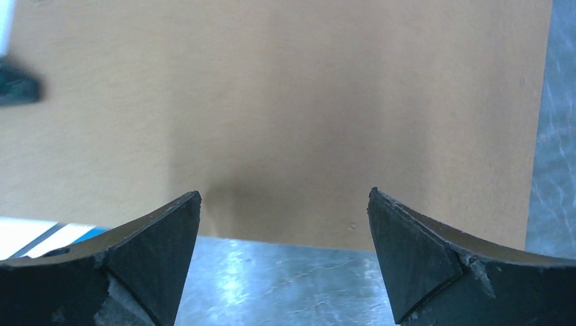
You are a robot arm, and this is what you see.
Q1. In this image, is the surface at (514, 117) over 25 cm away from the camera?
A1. No.

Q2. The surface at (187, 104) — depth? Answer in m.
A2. Around 0.184 m.

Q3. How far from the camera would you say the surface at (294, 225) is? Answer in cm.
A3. Around 19.3 cm.

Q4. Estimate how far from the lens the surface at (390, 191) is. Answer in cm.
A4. Around 18.4 cm.

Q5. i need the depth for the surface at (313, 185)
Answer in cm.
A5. Around 18.8 cm.

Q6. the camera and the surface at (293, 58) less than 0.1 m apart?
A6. No.

